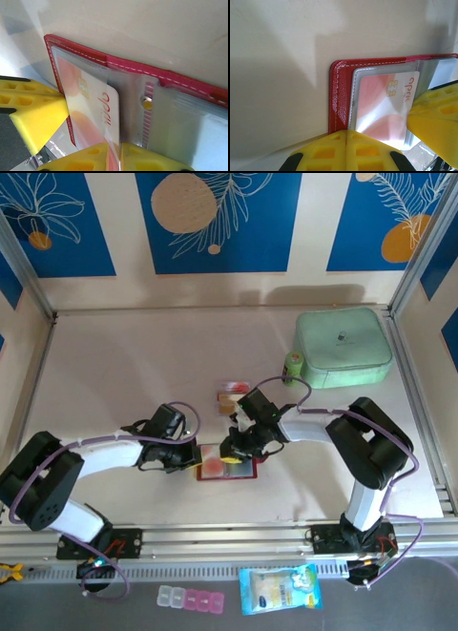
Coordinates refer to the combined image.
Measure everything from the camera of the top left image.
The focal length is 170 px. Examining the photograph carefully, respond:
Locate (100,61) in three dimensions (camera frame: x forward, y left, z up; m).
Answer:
(0.082, 0.006, 0.011)

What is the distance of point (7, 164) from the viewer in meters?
0.111

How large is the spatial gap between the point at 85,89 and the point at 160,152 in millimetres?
50

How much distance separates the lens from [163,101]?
66mm

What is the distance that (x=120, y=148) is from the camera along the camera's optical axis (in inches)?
3.80

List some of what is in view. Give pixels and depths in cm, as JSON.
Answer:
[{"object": "red-and-white card", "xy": [89, 115], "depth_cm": 10.6}]

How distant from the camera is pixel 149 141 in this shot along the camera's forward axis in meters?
0.081

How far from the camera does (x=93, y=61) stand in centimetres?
8.6

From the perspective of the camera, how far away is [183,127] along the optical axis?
0.065 metres

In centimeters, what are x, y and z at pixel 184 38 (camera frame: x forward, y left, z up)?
(5.3, -2.1, 1.4)

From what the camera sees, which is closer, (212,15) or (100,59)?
(212,15)

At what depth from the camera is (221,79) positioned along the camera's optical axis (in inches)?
1.98

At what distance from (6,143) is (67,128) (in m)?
0.069

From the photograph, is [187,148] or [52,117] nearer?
[187,148]

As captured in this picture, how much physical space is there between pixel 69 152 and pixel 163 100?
0.173m

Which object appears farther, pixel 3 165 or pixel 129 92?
pixel 3 165

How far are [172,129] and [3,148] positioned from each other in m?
0.102

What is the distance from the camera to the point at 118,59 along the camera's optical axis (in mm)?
75
